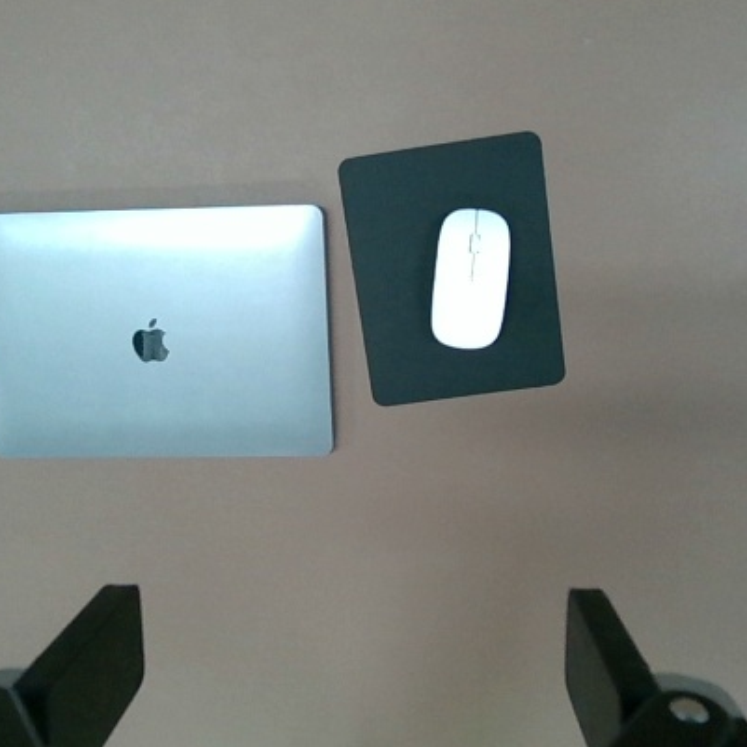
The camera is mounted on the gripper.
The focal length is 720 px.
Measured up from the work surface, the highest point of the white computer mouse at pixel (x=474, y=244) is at 3 cm.
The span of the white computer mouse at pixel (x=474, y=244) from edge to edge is 6 cm.
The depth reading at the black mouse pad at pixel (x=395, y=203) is 59 cm.
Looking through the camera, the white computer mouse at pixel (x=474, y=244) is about 57 cm away.
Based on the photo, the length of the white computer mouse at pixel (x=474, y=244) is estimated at 11 cm.
